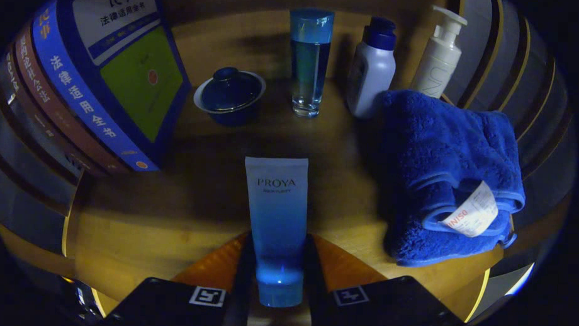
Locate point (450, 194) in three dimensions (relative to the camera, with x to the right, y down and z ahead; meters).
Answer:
(0.101, 0.023, 0.097)

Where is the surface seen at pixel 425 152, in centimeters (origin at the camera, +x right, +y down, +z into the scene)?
(8.8, -0.7, 11.3)

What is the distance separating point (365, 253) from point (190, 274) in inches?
5.17

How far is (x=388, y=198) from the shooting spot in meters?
0.173

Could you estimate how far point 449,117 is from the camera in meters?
0.126

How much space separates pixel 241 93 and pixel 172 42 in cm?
14.7

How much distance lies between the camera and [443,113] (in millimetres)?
127

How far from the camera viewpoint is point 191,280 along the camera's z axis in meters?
0.072

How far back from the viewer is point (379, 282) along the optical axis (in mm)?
66

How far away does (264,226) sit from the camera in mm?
113

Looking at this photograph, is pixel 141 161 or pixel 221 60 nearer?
pixel 141 161

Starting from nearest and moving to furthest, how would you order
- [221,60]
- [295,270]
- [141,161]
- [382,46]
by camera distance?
[295,270]
[382,46]
[141,161]
[221,60]

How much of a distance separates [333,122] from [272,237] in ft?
0.540

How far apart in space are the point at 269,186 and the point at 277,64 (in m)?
0.224

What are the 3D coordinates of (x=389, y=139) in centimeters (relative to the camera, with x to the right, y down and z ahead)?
(8.5, -2.2, 15.9)

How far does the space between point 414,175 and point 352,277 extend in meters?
0.079

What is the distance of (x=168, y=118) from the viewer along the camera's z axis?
20.9cm

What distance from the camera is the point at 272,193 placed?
0.110 metres

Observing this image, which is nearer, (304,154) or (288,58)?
(304,154)

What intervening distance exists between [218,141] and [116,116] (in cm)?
11.3

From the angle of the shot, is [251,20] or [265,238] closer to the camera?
[265,238]

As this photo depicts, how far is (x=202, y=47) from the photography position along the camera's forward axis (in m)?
0.215

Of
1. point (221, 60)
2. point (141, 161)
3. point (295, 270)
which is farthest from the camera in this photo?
point (221, 60)
